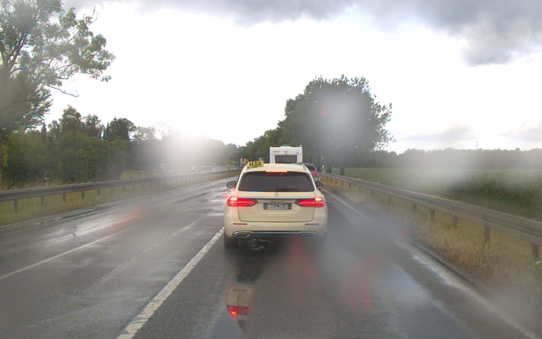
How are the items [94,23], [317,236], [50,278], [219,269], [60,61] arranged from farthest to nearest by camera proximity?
[94,23], [60,61], [317,236], [219,269], [50,278]

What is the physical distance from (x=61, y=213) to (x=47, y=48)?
1070 centimetres

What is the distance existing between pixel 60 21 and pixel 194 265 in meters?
21.6

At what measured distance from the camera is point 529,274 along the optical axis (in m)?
7.11

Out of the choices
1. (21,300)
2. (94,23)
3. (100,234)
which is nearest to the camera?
(21,300)

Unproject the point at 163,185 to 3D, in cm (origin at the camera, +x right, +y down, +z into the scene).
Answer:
(-675, 97, 3769)

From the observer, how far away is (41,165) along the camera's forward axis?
54.4m

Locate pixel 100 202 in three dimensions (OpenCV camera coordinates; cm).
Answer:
(-676, 125, 2404)

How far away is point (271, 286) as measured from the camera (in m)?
9.46

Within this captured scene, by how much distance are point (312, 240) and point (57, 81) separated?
2062 cm

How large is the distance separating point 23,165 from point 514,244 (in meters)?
48.3

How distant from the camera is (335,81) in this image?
65509mm

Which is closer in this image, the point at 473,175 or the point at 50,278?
the point at 50,278

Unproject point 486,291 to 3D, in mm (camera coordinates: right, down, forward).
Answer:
(2923, 1580, 7887)

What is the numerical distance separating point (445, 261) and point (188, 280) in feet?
13.1

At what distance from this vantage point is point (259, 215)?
9642mm

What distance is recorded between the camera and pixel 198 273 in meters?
8.43

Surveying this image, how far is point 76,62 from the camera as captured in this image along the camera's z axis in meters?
28.7

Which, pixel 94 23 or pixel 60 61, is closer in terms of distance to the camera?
pixel 60 61

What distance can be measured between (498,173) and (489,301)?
3078cm

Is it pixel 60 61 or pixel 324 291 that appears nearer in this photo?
pixel 324 291

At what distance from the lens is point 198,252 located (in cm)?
1035

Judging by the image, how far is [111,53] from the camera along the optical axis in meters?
32.5
